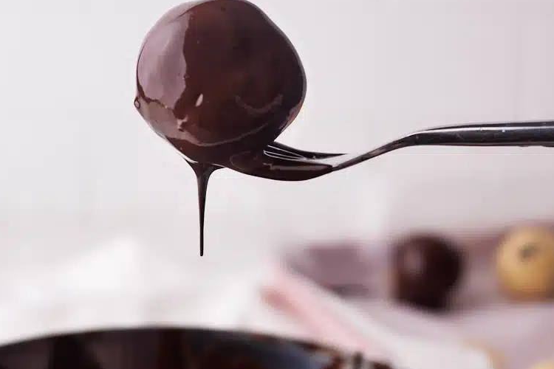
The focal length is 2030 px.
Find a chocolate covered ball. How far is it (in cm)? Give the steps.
Location: (219, 80)
Edges: (142, 46), (297, 113)
Apparent span = sqrt((297 - 142)**2 + (113 - 46)**2) = 169 px
Physical span ~ 4.3 cm
Depth = focal length * physical span / apparent span = 2030 * 4.3 / 169 = 51.7 cm
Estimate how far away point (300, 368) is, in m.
0.618
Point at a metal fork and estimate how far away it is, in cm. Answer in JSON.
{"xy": [527, 136], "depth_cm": 47.3}
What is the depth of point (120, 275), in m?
0.847
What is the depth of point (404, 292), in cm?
86.6
